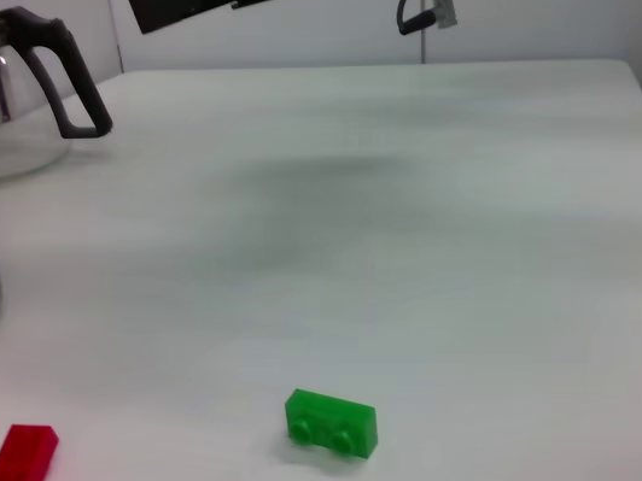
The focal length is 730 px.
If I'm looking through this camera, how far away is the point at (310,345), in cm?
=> About 32.1 cm from the camera.
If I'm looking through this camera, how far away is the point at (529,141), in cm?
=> About 56.1 cm from the camera.
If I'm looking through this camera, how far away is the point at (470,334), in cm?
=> About 32.1 cm from the camera.
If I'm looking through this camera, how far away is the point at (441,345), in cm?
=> About 31.4 cm from the camera.
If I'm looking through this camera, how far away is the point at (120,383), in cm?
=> About 30.5 cm from the camera.
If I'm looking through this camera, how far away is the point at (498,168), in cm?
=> About 51.2 cm from the camera.
